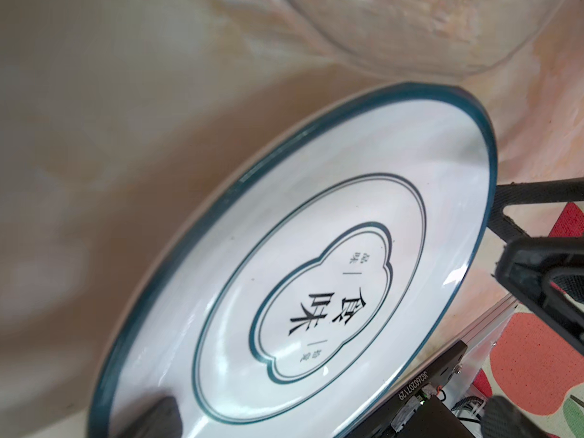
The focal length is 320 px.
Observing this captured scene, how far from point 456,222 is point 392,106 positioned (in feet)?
0.308

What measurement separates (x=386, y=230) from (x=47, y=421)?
0.393 feet

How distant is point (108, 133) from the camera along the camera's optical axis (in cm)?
6.8

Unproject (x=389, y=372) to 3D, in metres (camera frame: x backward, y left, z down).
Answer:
(-0.221, -0.071, 0.104)

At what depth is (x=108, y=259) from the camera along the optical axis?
0.080m

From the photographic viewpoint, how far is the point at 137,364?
0.297 ft

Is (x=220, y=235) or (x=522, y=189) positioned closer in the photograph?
(x=220, y=235)

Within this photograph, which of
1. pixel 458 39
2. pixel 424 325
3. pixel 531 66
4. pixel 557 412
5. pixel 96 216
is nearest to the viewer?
pixel 96 216

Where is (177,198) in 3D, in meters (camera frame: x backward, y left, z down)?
(-0.082, 0.027, -0.004)

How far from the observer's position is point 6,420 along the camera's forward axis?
8.6 cm

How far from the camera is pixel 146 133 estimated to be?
0.234ft

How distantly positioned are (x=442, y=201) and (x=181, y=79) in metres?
0.124

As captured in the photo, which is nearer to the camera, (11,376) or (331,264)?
(11,376)

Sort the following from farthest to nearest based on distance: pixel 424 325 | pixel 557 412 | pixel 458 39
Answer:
pixel 557 412 → pixel 424 325 → pixel 458 39

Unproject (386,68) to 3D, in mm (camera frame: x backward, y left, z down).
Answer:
(-97, -29, -43)

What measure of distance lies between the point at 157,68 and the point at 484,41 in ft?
0.390

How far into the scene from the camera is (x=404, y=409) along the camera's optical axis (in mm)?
286

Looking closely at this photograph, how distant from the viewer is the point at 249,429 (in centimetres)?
14.1

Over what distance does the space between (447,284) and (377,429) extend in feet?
0.508

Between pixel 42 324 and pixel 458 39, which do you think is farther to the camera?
pixel 458 39

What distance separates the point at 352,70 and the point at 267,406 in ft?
0.428

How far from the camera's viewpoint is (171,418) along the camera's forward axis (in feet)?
0.303

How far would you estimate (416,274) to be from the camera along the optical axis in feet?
0.552
